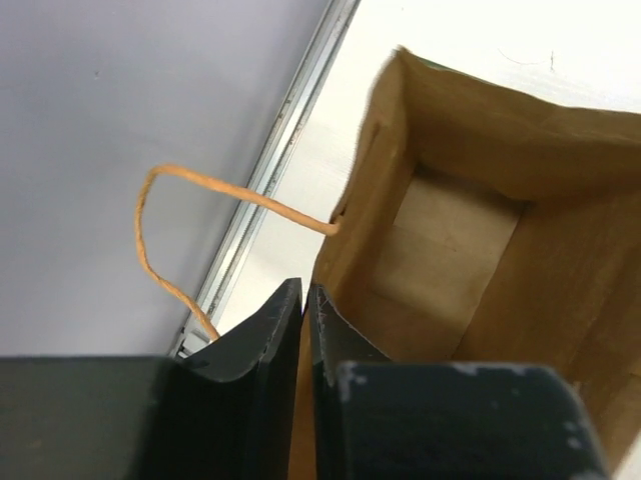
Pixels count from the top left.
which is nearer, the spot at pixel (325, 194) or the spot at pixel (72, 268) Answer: The spot at pixel (72, 268)
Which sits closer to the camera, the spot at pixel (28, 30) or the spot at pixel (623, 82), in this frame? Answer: The spot at pixel (28, 30)
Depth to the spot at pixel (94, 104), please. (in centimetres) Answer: 24.6 cm
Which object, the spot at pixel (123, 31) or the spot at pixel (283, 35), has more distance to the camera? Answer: The spot at pixel (283, 35)
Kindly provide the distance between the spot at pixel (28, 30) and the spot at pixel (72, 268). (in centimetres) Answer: 16.7 cm
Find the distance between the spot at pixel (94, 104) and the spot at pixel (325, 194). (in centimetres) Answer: 22.9 cm
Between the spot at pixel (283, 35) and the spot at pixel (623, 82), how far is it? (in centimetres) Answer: 31.3 cm
